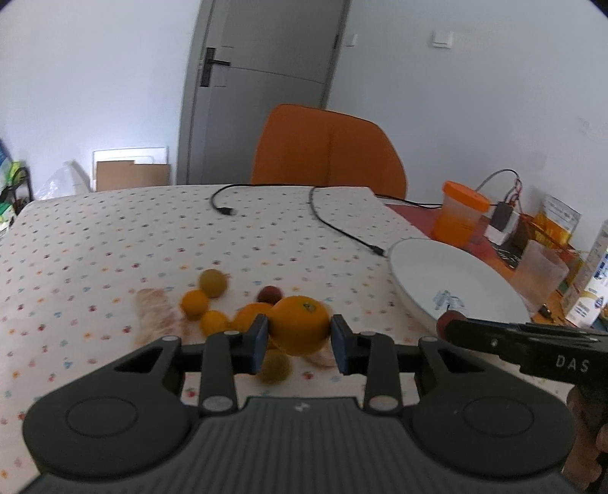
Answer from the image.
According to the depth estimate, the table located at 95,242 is 269 mm from the camera.
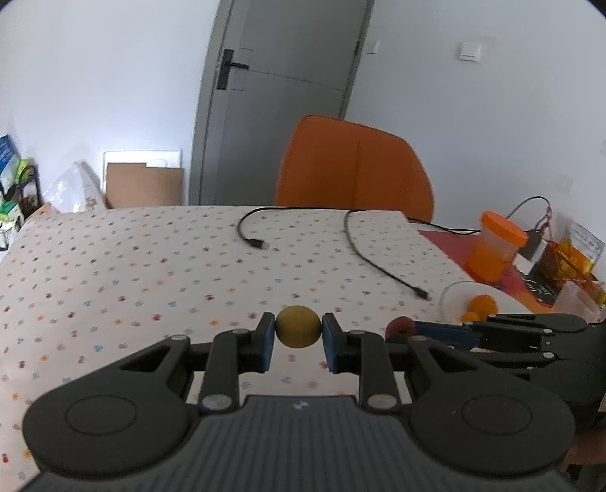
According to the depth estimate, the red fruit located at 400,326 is 172 mm from the camera.
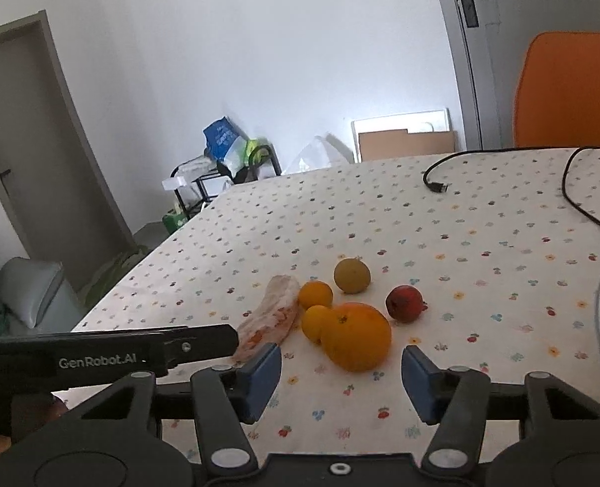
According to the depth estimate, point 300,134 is 1821 mm from the camera.
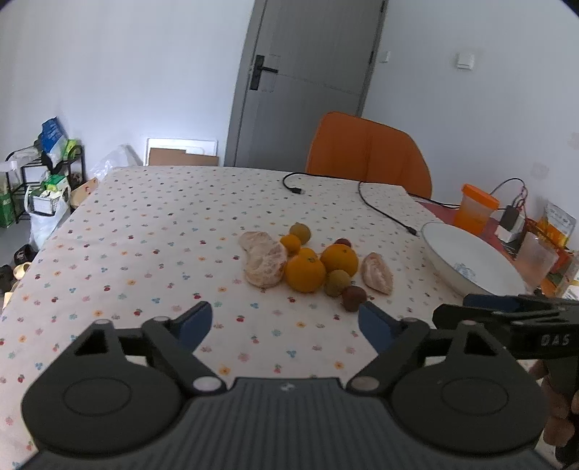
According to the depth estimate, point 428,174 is 805 mm from the camera.
